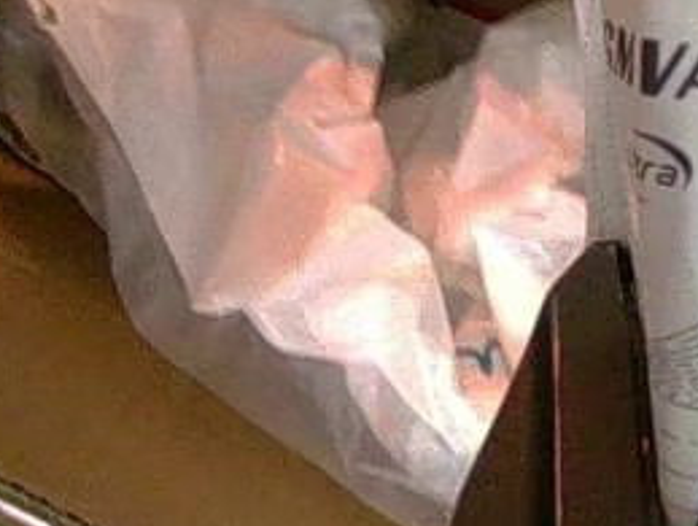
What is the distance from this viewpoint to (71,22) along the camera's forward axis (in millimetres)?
293

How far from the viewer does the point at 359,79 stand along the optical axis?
1.057 feet

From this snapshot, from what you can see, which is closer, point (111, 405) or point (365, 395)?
point (365, 395)

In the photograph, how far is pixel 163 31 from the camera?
11.72 inches

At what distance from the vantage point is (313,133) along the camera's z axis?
0.296 meters

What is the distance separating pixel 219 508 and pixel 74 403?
0.164ft

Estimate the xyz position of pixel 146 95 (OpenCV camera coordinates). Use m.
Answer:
(-0.052, -0.044, 0.290)

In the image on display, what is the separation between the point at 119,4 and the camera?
298 millimetres

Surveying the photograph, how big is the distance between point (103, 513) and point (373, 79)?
139 millimetres

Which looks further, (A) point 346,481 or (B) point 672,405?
(A) point 346,481

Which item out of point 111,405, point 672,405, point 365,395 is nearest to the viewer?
point 672,405

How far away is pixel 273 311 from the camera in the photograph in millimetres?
270

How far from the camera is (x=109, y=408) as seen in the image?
1.073 feet

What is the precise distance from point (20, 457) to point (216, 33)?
0.119 m

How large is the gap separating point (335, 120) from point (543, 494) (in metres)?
0.239

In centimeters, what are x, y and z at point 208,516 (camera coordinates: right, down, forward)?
(-3.6, 6.6, 30.7)

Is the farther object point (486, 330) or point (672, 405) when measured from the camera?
point (486, 330)

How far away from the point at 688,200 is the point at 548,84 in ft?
0.800

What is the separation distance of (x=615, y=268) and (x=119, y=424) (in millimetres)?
257

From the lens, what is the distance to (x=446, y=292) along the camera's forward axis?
0.282 metres

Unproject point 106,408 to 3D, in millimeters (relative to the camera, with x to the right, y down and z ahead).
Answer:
(-66, 39, 326)

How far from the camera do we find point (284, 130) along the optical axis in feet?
0.960

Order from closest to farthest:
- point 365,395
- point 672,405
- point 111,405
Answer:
point 672,405 → point 365,395 → point 111,405
